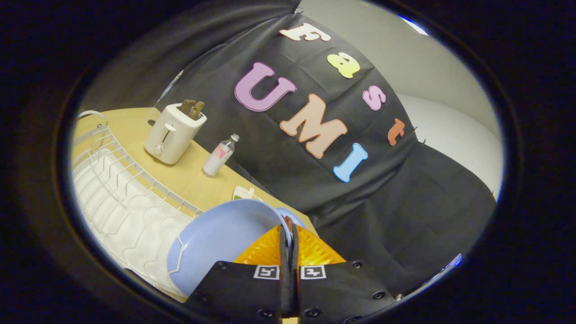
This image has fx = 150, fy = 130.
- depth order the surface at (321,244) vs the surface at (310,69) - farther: The surface at (310,69)
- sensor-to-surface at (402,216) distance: 30.3 inches
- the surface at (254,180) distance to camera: 33.6 inches
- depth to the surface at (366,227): 36.0 inches
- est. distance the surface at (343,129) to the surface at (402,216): 32.5 inches
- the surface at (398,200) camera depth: 34.5 inches
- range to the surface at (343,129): 33.7 inches
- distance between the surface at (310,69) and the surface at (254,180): 33.2 inches
